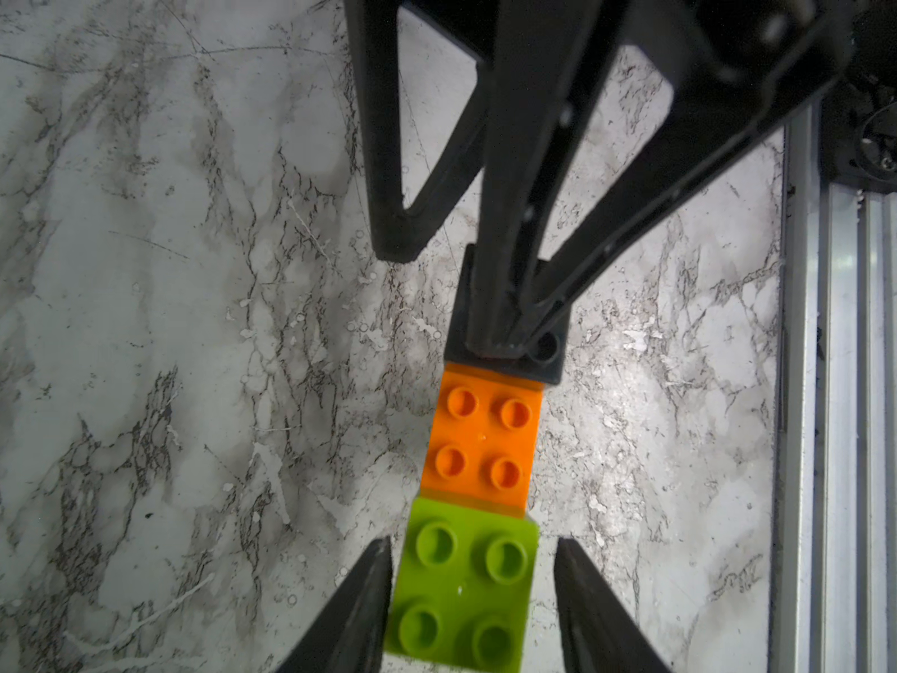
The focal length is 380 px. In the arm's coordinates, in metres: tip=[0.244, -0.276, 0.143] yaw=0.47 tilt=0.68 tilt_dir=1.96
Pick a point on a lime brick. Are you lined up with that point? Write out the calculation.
Lime brick: at (462, 589)
Spot straight below the gripper: (468, 556)
Offset right in the picture ≈ -0.002 m
Offset up in the picture ≈ -0.002 m
Picture right, in the arm's axes = (cos(yaw), sin(yaw)) = (cos(0.47), sin(0.47)) = (0.892, 0.453)
Picture up, in the arm's axes = (-sin(yaw), cos(yaw)) = (-0.453, 0.892)
Move = offset right * picture right + offset up * picture up = -0.002 * (0.892, 0.453) + (-0.002) * (-0.453, 0.892) = (-0.001, -0.003) m
New position = tip + move = (0.244, -0.276) + (-0.001, -0.003) = (0.243, -0.279) m
Distance to move = sqrt((-0.001)^2 + (-0.003)^2) = 0.003 m
Lined up (within 0.02 m)? 0.003 < 0.02, so yes
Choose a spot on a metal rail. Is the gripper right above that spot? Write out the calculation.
Metal rail: at (849, 409)
Spot straight below the gripper: (468, 556)
Offset right in the picture ≈ 0.265 m
Offset up in the picture ≈ 0.042 m
Picture right, in the arm's axes = (cos(yaw), sin(yaw)) = (cos(0.47), sin(0.47)) = (0.892, 0.453)
Picture up, in the arm's axes = (-sin(yaw), cos(yaw)) = (-0.453, 0.892)
Move = offset right * picture right + offset up * picture up = 0.265 * (0.892, 0.453) + 0.042 * (-0.453, 0.892) = (0.217, 0.158) m
New position = tip + move = (0.244, -0.276) + (0.217, 0.158) = (0.461, -0.118) m
Distance to move = sqrt(0.217^2 + 0.158^2) = 0.268 m
Lined up (within 0.02 m)? 0.268 >= 0.02, so no
